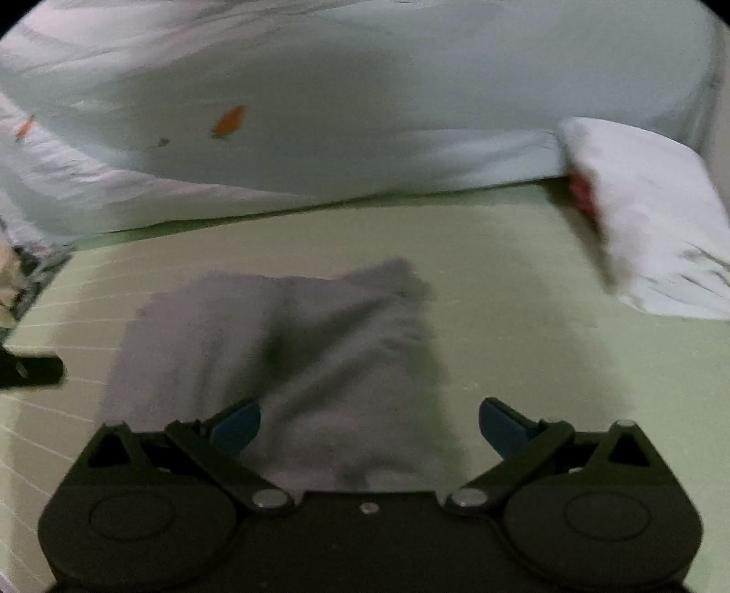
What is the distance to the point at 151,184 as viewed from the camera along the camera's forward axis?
1.362 ft

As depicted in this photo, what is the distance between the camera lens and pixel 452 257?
367 mm

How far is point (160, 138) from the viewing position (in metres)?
0.366

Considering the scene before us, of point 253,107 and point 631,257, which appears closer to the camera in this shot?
point 631,257

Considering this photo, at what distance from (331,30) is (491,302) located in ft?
1.122

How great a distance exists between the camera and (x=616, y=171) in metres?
0.311

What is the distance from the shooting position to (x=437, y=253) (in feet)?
1.229

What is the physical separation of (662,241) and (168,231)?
0.684 m

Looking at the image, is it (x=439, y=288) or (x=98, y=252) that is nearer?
(x=439, y=288)

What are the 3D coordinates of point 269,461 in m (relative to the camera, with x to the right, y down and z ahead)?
(-0.070, 0.099, 0.209)

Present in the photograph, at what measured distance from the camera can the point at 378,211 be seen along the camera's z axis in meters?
0.450

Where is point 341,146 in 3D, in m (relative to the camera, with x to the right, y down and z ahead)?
(-0.041, -0.223, 0.409)

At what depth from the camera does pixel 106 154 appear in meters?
0.369

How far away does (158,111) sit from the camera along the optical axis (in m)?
0.331

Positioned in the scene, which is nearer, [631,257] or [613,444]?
[613,444]

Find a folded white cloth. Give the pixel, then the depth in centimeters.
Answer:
[647, 214], 26.6 centimeters

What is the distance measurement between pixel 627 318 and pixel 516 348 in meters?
0.146

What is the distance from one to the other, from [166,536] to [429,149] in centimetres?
48.0
